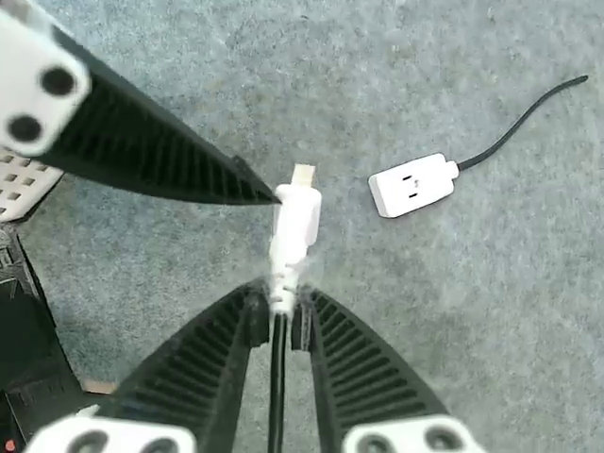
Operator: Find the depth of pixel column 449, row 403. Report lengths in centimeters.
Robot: Approx. 31 centimeters.
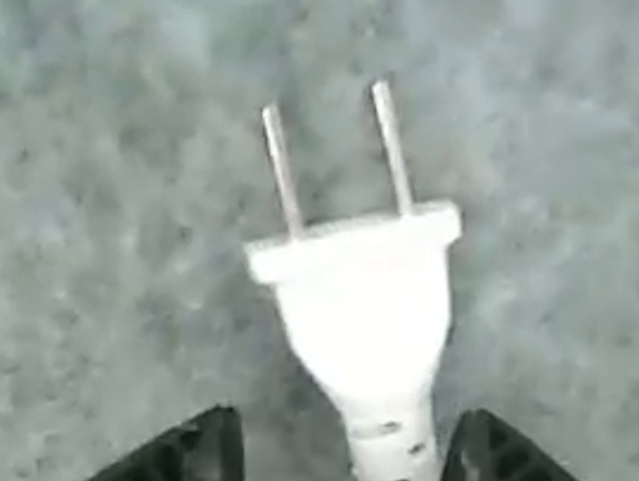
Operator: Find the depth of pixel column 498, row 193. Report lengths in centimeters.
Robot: Approx. 13 centimeters.
